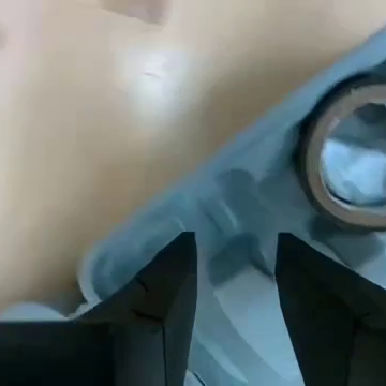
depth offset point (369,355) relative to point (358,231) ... -4 centimeters.
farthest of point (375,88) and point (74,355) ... Point (375,88).
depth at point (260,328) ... 12 centimeters.
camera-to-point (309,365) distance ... 8 centimeters.
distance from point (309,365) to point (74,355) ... 6 centimeters.
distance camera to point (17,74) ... 12 centimeters.
